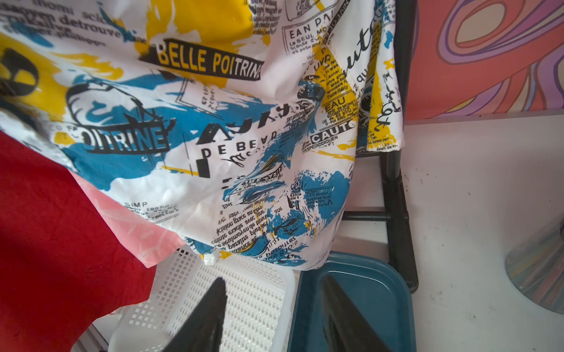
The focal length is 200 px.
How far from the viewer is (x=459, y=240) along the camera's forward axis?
0.342 m

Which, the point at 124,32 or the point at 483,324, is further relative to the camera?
the point at 483,324

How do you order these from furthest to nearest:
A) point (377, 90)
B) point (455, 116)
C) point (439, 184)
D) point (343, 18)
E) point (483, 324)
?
point (455, 116) → point (439, 184) → point (483, 324) → point (377, 90) → point (343, 18)

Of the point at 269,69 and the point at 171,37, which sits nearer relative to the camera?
the point at 171,37

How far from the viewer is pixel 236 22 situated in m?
0.122

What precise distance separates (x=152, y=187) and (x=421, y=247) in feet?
1.423

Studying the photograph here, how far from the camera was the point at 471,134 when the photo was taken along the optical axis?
0.432 m

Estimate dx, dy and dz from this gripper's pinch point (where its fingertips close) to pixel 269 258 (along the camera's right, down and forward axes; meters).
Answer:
(-0.004, 0.042, 0.142)

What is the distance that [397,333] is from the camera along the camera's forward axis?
0.310 metres

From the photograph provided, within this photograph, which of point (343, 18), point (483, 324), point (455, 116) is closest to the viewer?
point (343, 18)

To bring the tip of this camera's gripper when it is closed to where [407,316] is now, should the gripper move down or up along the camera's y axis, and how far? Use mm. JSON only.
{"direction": "down", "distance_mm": 138}

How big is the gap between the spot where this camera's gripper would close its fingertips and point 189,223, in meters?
0.099

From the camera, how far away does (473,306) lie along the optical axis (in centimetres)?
29.4

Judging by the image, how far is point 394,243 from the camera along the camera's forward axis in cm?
35.1

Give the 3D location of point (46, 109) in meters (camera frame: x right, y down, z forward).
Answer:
(-0.108, -0.030, 0.094)

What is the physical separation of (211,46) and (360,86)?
0.587 ft

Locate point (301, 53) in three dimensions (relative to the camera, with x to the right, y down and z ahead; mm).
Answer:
(25, -99, 171)

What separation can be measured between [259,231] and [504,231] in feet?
1.353

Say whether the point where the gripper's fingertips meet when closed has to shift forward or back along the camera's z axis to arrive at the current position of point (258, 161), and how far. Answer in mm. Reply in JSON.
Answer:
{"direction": "forward", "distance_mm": 72}

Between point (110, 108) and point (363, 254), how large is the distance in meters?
0.431

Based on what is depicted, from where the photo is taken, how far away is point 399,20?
20.1 cm

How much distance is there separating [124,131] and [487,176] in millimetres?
562

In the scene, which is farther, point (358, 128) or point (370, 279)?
point (370, 279)

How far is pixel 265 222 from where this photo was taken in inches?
8.98

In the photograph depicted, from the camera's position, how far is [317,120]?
0.853ft

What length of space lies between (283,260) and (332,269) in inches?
7.23

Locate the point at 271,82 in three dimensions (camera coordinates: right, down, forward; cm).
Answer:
(-0.1, -7.0, 15.9)
